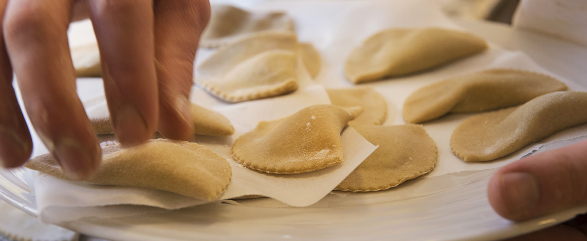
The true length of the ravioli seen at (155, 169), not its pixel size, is 7.7 cm.
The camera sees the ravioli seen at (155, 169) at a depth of 17.0 cm.
